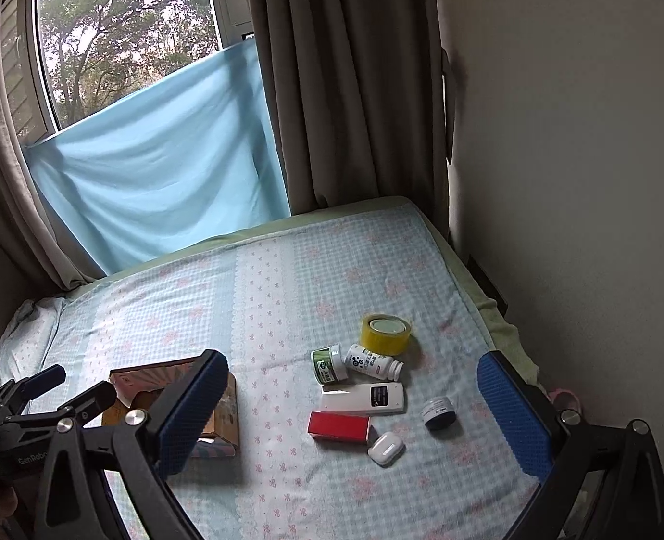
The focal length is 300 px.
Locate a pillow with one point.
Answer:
(19, 340)

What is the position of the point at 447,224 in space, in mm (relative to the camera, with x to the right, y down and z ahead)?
(427, -170, 1032)

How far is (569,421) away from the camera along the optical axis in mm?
57

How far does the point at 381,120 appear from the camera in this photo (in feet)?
2.783

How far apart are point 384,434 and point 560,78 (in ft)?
2.354

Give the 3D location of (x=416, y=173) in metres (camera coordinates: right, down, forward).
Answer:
(0.286, -0.331, 0.950)

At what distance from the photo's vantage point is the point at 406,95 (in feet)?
2.528

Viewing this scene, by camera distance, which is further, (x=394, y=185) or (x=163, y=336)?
(x=394, y=185)

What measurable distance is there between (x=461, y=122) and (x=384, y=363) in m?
0.717

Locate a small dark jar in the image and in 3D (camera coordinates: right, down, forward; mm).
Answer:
(438,413), at (168, 231, 413)

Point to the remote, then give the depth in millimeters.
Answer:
(364, 397), 499 millimeters

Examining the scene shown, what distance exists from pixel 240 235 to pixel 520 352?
0.879 m

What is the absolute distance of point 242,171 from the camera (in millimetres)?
1079

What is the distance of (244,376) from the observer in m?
0.592

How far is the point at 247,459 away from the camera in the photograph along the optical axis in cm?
45.7

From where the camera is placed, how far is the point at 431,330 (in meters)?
0.575

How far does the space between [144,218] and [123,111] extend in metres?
0.485

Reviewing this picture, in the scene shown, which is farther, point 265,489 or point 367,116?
point 367,116

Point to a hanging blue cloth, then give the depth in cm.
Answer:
[157, 162], 97.0 cm

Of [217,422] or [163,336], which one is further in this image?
[163,336]

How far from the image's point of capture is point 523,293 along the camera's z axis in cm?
67.2

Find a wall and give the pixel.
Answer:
(592, 180)
